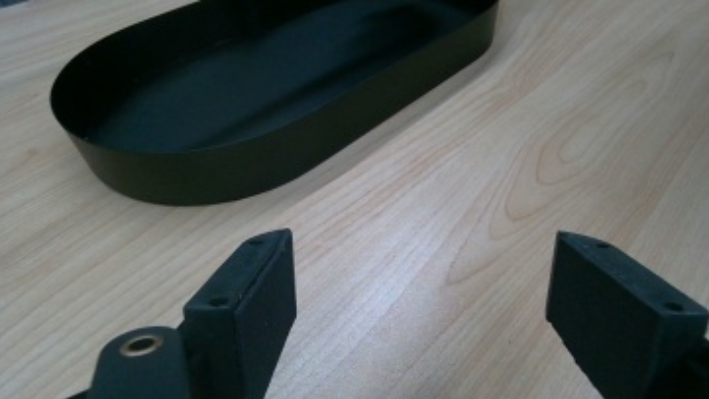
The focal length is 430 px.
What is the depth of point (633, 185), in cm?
20.0
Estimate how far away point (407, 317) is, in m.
0.157
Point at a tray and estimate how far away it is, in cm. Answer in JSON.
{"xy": [209, 171], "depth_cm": 18.5}
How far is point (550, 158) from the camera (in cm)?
21.5
